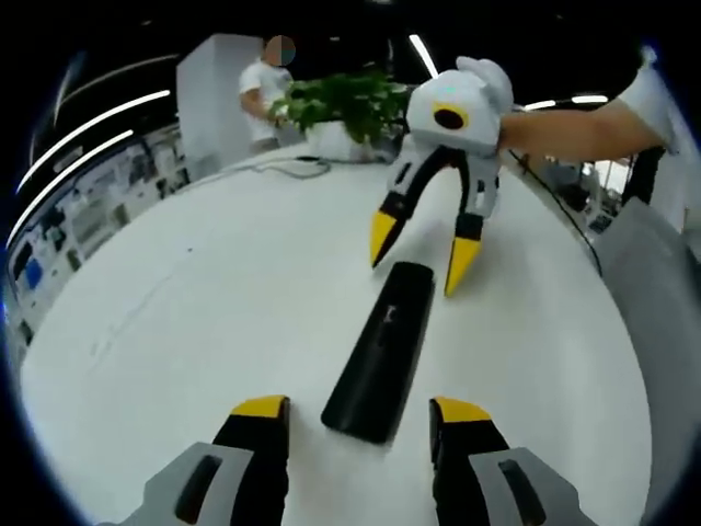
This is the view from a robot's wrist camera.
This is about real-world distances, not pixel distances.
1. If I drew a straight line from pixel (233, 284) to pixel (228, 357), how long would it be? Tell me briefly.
Pixel (233, 284) and pixel (228, 357) are 0.088 meters apart.
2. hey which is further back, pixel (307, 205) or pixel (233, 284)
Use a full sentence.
Given pixel (307, 205) and pixel (233, 284), the farther one from the lens is pixel (307, 205).
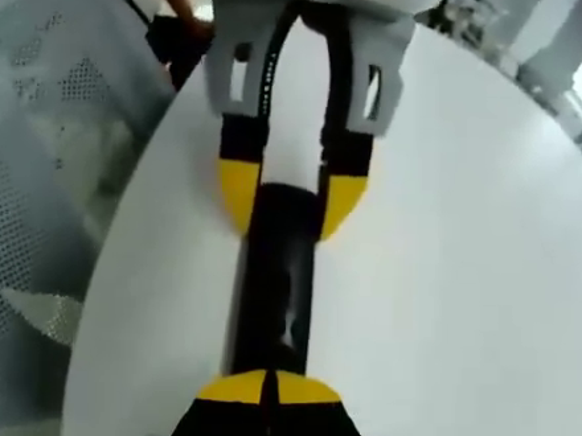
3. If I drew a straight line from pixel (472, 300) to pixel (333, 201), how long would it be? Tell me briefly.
Pixel (472, 300) and pixel (333, 201) are 0.144 meters apart.
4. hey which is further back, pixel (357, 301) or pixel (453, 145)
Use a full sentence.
Given pixel (357, 301) and pixel (453, 145), the farther one from the lens is pixel (453, 145).
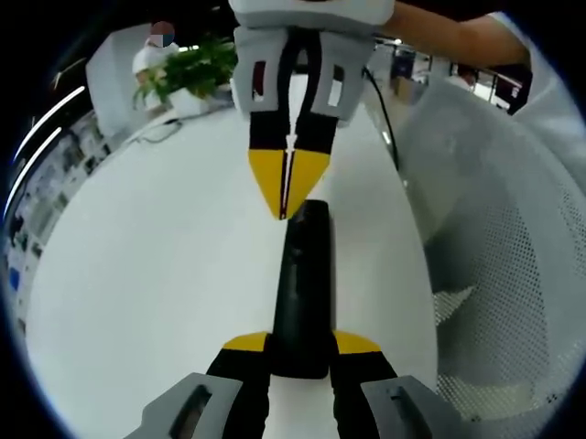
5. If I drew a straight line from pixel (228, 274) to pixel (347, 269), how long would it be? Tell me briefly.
Pixel (228, 274) and pixel (347, 269) are 0.103 meters apart.
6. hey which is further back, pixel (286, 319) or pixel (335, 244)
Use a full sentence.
Given pixel (286, 319) and pixel (335, 244), the farther one from the lens is pixel (335, 244).
